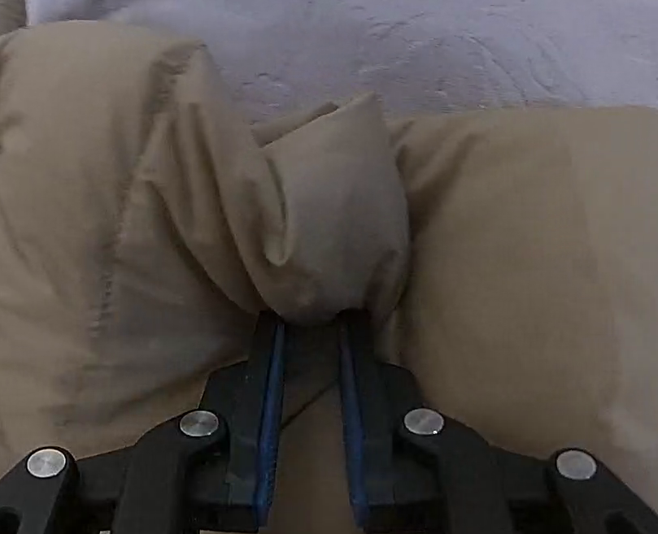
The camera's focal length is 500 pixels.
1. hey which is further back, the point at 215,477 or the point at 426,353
the point at 426,353
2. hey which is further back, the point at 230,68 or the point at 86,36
the point at 230,68
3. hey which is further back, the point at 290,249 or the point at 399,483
the point at 290,249
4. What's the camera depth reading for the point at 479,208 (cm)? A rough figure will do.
10 cm
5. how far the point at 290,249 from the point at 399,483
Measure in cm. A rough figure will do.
5 cm
